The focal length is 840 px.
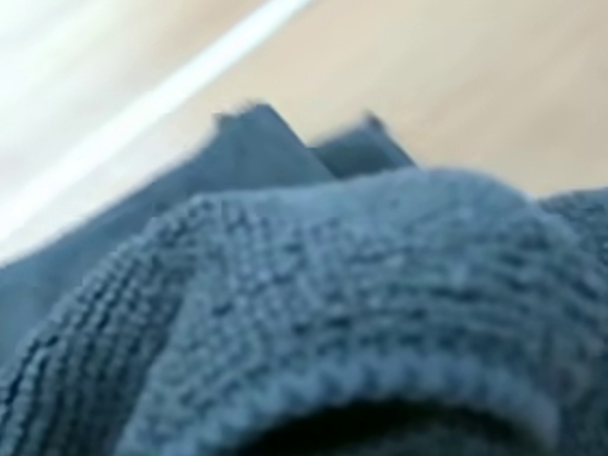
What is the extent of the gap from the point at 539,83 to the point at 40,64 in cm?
19.5

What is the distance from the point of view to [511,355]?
0.084m

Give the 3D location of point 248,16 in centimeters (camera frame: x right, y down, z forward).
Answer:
(-2.3, -8.2, 34.2)

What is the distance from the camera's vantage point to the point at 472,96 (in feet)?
0.975

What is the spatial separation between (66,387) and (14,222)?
0.231 meters

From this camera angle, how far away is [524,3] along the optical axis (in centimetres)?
31.7

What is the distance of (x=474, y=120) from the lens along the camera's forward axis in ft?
0.955

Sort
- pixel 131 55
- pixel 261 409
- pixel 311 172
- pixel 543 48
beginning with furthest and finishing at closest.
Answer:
pixel 131 55 > pixel 543 48 > pixel 311 172 > pixel 261 409

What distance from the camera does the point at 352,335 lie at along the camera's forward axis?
0.079 m

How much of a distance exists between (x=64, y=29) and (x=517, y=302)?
317 mm

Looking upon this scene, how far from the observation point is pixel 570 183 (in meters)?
0.271

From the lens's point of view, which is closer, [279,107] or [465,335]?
[465,335]

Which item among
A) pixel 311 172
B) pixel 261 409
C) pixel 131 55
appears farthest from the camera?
pixel 131 55

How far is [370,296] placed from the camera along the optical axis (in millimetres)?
81

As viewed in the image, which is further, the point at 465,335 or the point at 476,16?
the point at 476,16

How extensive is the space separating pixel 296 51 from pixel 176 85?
1.83 inches

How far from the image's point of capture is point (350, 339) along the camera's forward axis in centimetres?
7.8

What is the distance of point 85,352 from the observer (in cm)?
8.7

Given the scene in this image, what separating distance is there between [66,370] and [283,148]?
0.583 ft

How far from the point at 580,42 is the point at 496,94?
3.3 centimetres

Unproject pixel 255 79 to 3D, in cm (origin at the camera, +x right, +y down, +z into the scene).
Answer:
(-1.9, -5.5, 32.1)

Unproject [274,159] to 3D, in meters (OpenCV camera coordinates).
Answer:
(-0.010, -0.020, 0.257)
